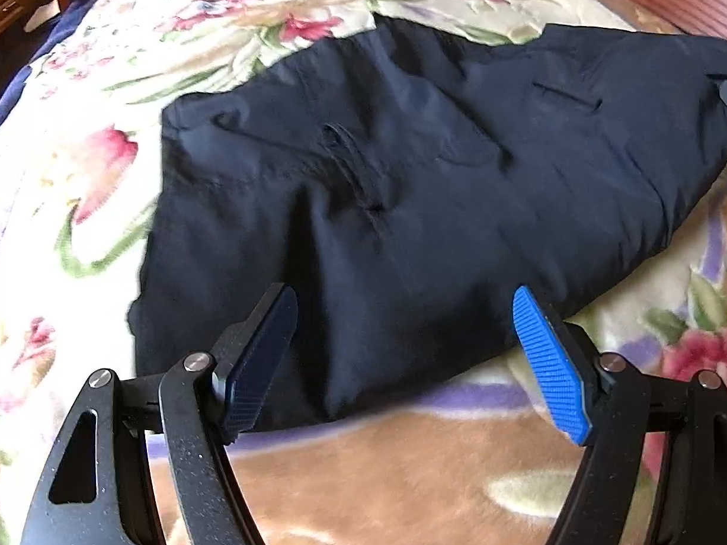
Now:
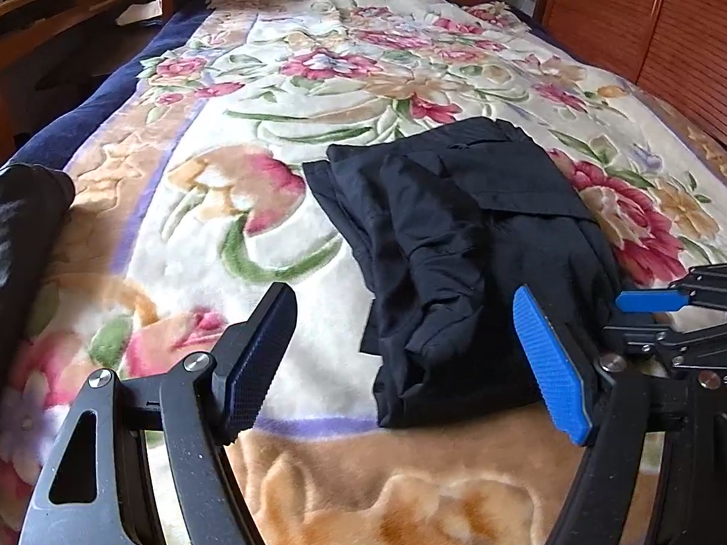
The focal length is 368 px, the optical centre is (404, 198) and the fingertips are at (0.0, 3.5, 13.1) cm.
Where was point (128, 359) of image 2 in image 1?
out of view
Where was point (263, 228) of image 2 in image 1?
[89, 214]
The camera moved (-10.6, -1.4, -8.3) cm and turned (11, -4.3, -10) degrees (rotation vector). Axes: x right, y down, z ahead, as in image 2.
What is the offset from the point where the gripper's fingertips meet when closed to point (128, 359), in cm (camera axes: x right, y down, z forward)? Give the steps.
Match in image 1: out of view, so can't triangulate
Estimated depth ≈ 17.3 cm
Right of the camera ≈ -18.2 cm
Down from the camera ≈ 10.6 cm
From the fingertips = (right, down, depth) − fingertips = (-18.2, 10.6, 17.3) − (0.0, 3.5, 13.1) = (-18.2, 7.1, 4.2) cm
Between the fingers? no
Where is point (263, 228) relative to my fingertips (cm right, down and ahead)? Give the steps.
Match in image 1: (89, 214)
Lens distortion: too large to triangulate
Estimated depth ≈ 30.3 cm
Right of the camera ≈ -12.3 cm
Down from the camera ≈ 2.6 cm
From the fingertips = (right, down, depth) − fingertips = (-12.3, 2.6, 30.3) − (0.0, 3.5, 13.1) = (-12.3, -0.9, 17.2) cm
Between the fingers? no
